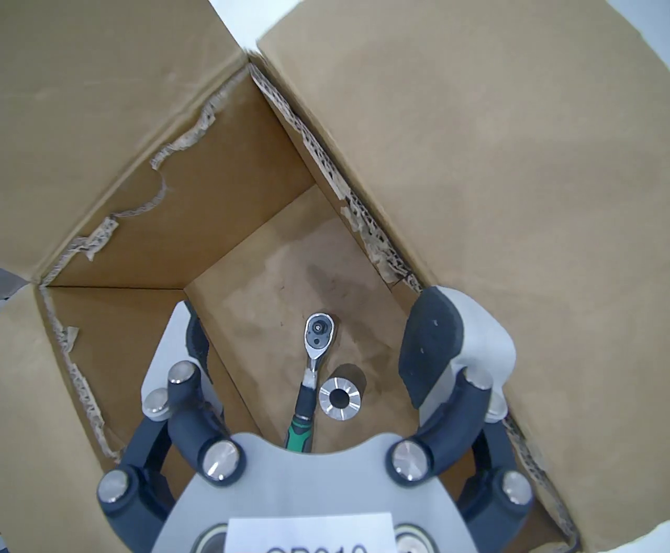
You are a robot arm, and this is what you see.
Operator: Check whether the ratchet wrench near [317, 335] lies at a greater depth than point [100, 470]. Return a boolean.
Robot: true
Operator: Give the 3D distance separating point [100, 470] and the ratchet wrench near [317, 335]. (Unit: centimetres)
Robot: Estimated: 18.8 centimetres.
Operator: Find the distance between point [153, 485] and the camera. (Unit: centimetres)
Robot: Point [153, 485] sits about 6.6 centimetres away.
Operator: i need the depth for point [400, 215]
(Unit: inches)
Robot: Somewhere near 4.2 inches.
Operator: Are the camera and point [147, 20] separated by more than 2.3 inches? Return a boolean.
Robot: true
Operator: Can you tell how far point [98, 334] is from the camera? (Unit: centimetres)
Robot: 21.4 centimetres, roughly.
